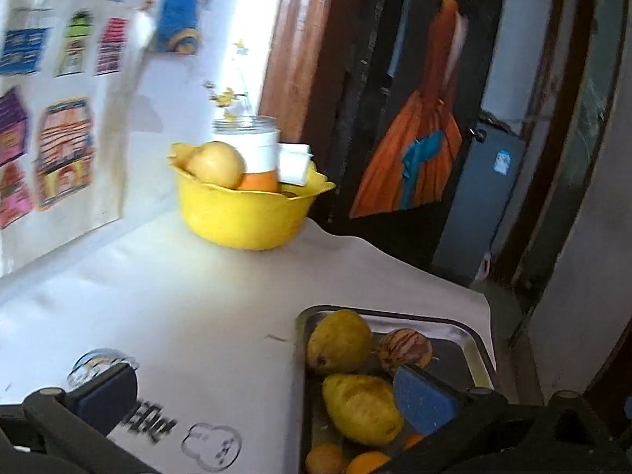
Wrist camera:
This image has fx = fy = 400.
Would the gripper, opening to 9.9 cm, be too small for the yellow fruit located at 217,163? Answer yes or no. No.
To reach the yellow-green fruit located at 341,340, which vertical direction in the picture must the yellow bowl located at 244,220 travel? Down.
The yellow fruit located at 217,163 is fixed in place; which horizontal direction should the striped fruit located at 401,347 be shifted to reach it? Left.
Left or right: which way does the yellow-green fruit located at 341,340 travel to reach the yellow bowl located at 244,220 in this shot? Left.
